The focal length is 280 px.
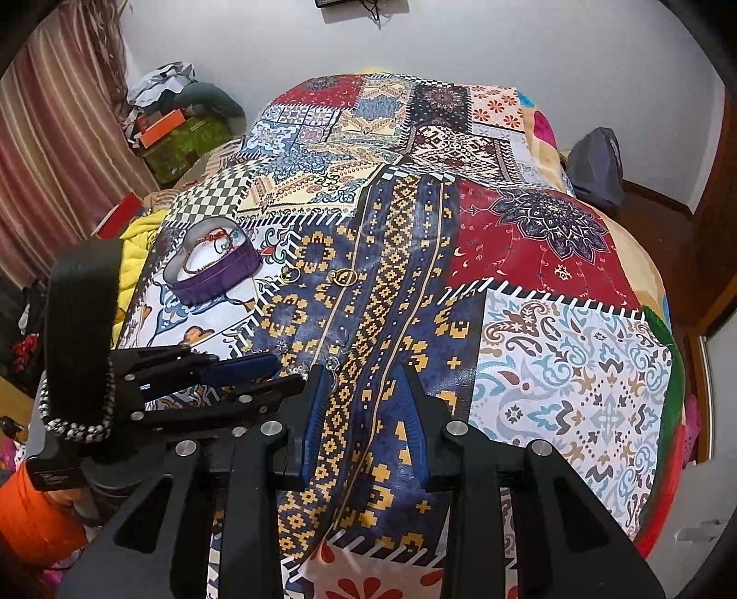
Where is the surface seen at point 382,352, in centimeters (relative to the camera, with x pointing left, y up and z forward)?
(-1.4, -3.0, 17.5)

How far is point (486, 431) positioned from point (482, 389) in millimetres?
21

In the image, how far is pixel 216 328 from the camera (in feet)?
0.769

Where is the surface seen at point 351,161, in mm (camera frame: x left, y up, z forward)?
(10, 182, 329)

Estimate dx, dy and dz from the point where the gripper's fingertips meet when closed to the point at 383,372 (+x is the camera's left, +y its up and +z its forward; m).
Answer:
(-0.013, -0.002, 0.031)

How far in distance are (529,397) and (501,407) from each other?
0.014m

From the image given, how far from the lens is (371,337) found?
0.201m

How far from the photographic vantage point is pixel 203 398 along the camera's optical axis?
0.627ft

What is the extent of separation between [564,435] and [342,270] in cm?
21.1

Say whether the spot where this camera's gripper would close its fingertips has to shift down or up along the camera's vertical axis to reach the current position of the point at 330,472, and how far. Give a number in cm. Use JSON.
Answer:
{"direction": "down", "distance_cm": 6.3}

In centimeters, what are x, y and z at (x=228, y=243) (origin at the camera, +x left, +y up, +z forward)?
(13.4, 6.3, 26.6)

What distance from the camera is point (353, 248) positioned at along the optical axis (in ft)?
0.833

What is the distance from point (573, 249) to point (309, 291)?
0.222m

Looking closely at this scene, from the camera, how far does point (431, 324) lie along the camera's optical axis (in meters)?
0.168

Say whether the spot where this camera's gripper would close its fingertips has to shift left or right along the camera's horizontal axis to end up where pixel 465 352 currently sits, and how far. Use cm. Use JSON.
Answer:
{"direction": "right", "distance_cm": 5.2}

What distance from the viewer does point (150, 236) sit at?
50.0 centimetres

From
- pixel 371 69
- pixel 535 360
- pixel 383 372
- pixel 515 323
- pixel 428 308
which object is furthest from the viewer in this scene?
pixel 371 69

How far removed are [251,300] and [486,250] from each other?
0.199m

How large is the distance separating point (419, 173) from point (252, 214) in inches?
7.80

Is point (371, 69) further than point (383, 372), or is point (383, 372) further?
point (371, 69)

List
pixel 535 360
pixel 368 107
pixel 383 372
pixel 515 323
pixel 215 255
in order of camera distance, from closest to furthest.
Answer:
1. pixel 535 360
2. pixel 515 323
3. pixel 383 372
4. pixel 215 255
5. pixel 368 107

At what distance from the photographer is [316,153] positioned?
0.361m

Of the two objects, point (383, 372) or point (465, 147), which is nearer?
point (383, 372)

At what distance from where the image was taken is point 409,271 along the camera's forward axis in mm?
231

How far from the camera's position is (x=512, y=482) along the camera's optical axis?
61mm

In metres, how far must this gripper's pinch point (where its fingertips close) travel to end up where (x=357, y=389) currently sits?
0.042

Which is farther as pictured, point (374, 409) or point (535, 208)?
point (535, 208)
